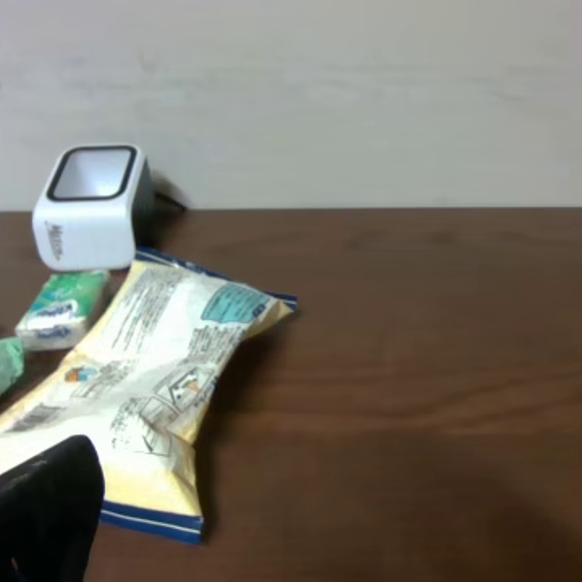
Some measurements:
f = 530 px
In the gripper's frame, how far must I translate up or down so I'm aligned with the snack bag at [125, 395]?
10 cm down
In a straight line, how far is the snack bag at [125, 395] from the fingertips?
23 cm
